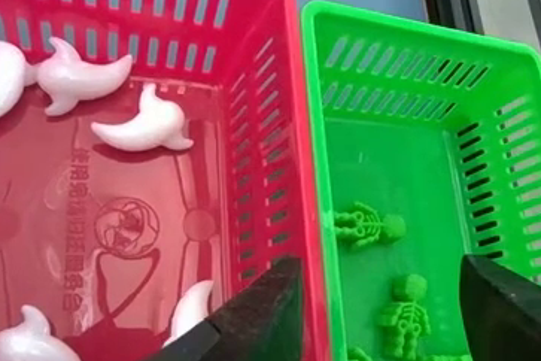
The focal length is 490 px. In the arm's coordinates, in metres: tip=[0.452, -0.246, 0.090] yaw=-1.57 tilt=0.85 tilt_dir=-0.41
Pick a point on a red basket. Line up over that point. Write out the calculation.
Red basket: pixel (12, 217)
Going straight down, the gripper lands at: (325, 309)
Offset right in the image ~ -0.088 m
Offset up in the image ~ 0.032 m
Image right, in the arm's axes = (cos(yaw), sin(yaw)) = (cos(-1.57), sin(-1.57)) = (0.001, -1.000)
Image up, in the arm's axes = (-sin(yaw), cos(yaw)) = (1.000, 0.001)
Move = offset right * image right + offset up * image up = -0.088 * (0.001, -1.000) + 0.032 * (1.000, 0.001) = (0.032, 0.088) m
Goal = tip + move = (0.452, -0.246) + (0.032, 0.088) = (0.484, -0.158) m
Distance to move = sqrt(0.032**2 + 0.088**2) = 0.094 m
Lined up to begin with (within 0.02 m)? 0.094 >= 0.02, so no
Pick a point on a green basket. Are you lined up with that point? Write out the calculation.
Green basket: pixel (440, 139)
Going straight down, the gripper lands at: (325, 309)
Offset right in the image ~ 0.081 m
Offset up in the image ~ 0.097 m
Image right, in the arm's axes = (cos(yaw), sin(yaw)) = (cos(-1.57), sin(-1.57)) = (0.001, -1.000)
Image up, in the arm's axes = (-sin(yaw), cos(yaw)) = (1.000, 0.001)
Move = offset right * image right + offset up * image up = 0.081 * (0.001, -1.000) + 0.097 * (1.000, 0.001) = (0.097, -0.081) m
Goal = tip + move = (0.452, -0.246) + (0.097, -0.081) = (0.549, -0.327) m
Distance to move = sqrt(0.097**2 + (-0.081)**2) = 0.126 m
Lined up (within 0.02 m)? 0.126 >= 0.02, so no
